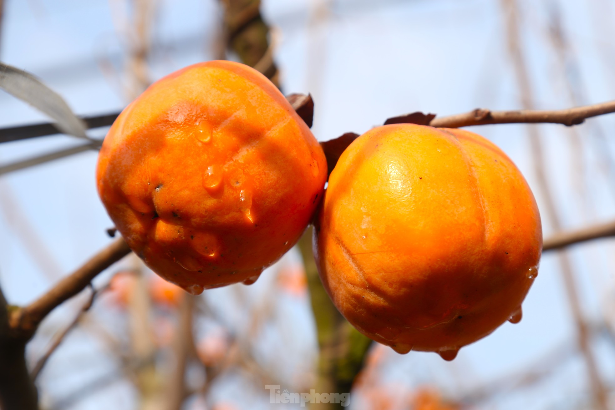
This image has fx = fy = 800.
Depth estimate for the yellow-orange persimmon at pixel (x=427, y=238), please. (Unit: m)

Approximately 0.221m

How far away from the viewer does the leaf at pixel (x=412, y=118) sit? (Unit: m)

Approximately 0.260m

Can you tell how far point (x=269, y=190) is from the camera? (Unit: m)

Approximately 0.227m

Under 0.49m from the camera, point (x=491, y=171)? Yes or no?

Yes

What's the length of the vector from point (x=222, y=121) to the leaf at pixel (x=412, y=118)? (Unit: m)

Approximately 0.067m

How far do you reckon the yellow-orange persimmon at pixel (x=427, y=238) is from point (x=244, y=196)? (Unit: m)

Approximately 0.052m

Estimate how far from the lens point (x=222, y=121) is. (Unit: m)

Approximately 0.228m

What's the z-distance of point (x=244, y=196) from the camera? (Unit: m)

Approximately 0.225m

